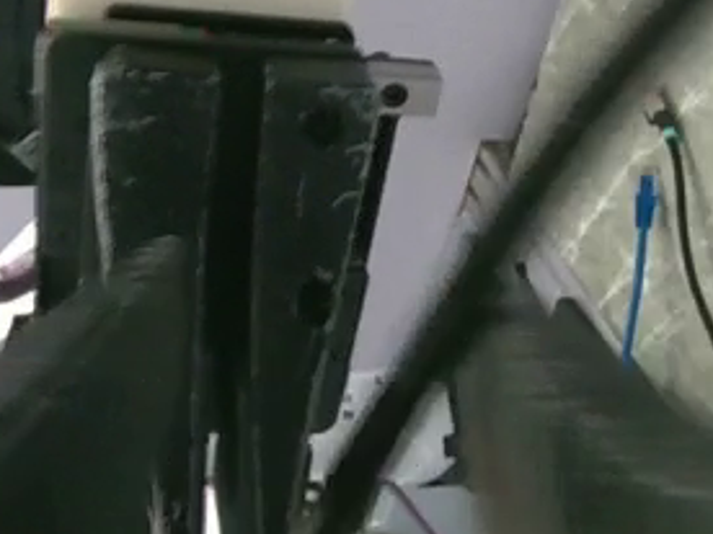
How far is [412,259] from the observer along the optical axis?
0.978 meters

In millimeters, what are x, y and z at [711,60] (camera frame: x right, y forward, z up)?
(218, 612, 127)

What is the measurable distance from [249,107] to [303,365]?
0.158 ft

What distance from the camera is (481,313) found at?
0.400 feet

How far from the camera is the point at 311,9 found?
0.191m

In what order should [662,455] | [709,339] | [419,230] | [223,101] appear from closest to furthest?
[662,455] < [223,101] < [709,339] < [419,230]

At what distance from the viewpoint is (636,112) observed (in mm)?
686

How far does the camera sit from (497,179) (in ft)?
2.916

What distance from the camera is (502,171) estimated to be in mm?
887

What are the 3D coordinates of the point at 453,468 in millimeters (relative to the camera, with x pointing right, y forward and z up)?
(59, 638, -120)

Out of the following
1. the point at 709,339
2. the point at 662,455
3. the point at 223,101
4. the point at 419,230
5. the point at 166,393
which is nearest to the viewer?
the point at 662,455

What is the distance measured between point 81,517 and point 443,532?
941mm

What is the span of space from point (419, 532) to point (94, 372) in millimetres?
990

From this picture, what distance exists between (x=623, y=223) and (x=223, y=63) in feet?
1.857

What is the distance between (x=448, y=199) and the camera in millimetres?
948

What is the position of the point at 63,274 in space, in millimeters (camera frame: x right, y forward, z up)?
(-58, 203, -1)

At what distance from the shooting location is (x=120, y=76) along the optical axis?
17.4cm

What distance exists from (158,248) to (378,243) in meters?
0.821

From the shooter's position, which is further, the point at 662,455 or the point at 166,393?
the point at 166,393

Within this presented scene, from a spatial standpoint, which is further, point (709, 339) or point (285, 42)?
point (709, 339)

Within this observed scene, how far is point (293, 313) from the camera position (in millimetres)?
189

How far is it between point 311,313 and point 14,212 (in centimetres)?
67.7
